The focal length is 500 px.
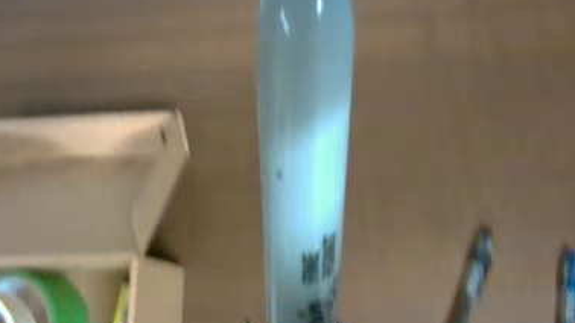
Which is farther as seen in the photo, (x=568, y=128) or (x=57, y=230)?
(x=568, y=128)

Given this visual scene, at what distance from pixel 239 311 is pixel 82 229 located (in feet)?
0.463

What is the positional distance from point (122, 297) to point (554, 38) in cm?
44.9

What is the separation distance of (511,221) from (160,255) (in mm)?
302

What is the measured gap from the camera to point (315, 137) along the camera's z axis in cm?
5.8

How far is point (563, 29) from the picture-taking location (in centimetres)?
45.3

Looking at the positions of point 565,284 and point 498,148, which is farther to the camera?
point 498,148

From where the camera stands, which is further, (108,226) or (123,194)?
(123,194)

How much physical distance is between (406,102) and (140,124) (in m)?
0.235

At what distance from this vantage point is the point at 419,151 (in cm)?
43.4

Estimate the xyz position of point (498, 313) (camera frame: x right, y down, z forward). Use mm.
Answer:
(170, 122, 387)

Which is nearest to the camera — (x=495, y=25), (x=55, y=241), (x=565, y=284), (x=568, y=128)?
(x=55, y=241)

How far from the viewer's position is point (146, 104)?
0.476m

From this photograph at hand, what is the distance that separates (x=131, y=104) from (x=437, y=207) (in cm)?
29.8

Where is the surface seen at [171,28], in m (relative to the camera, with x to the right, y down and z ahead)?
(-0.115, -0.131, 0.498)

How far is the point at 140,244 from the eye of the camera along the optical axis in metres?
0.344

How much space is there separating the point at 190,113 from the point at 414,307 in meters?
0.264

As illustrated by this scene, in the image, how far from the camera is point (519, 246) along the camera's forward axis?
400 millimetres

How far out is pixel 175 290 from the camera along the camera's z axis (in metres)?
0.401

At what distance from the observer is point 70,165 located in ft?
1.456

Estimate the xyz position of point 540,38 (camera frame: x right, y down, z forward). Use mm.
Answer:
(235, -114, 453)

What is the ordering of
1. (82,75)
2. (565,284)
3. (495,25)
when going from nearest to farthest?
1. (565,284)
2. (495,25)
3. (82,75)

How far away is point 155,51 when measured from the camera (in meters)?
0.492
